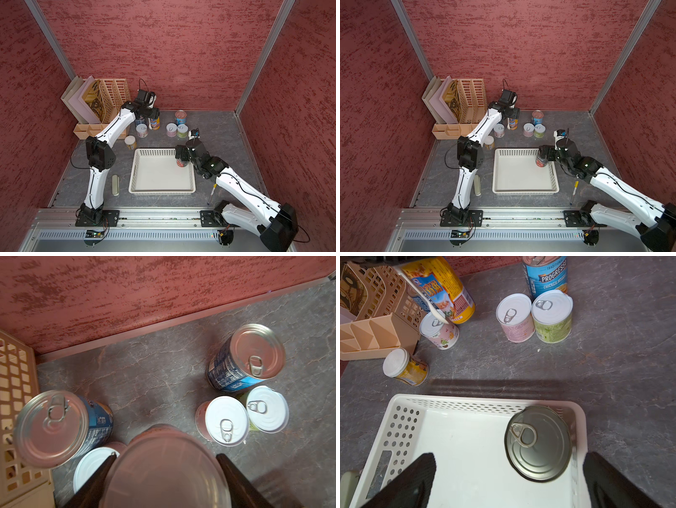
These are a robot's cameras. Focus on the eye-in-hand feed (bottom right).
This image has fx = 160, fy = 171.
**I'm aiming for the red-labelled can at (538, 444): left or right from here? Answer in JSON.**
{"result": "right"}

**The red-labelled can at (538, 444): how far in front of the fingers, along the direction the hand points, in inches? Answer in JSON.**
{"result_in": 2.5}

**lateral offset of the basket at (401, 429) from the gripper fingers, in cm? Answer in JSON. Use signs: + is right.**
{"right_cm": -21.0}

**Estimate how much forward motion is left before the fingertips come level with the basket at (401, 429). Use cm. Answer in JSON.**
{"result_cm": 17.2}

